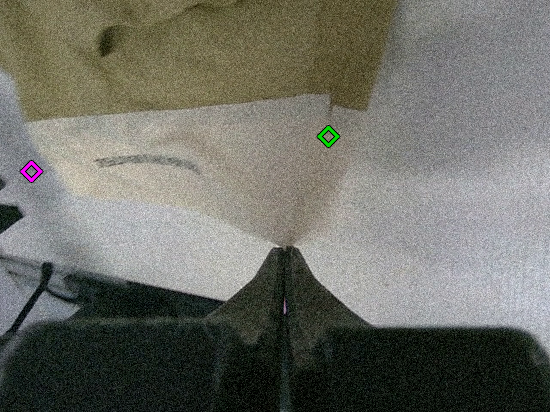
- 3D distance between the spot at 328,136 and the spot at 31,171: 32 centimeters
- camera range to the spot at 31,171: 37 centimeters
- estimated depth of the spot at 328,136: 18 centimeters
